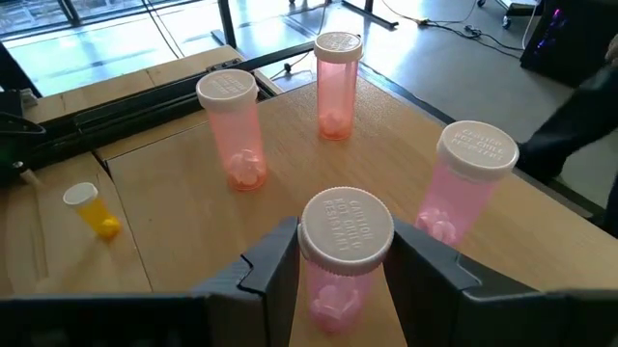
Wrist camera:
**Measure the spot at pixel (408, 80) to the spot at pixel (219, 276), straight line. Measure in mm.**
That's roughly 2263 millimetres.

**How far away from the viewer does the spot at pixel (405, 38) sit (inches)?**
Its depth is about 102.1 inches.

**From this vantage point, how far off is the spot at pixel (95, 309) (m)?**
0.035 metres, roughly.

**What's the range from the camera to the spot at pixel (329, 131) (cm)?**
That's 20.4 centimetres.

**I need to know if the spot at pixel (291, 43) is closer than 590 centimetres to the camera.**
Yep

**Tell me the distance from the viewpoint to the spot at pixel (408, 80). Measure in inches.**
I'd estimate 83.8 inches.

